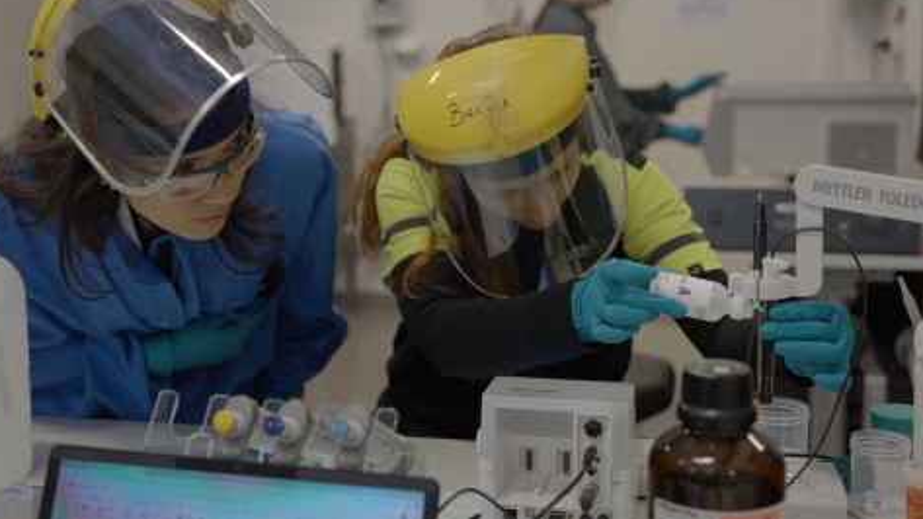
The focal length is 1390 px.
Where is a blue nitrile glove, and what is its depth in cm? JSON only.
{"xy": [198, 344], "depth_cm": 173.1}
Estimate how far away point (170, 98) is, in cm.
131.4
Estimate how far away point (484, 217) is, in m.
1.503
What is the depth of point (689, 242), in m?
1.708
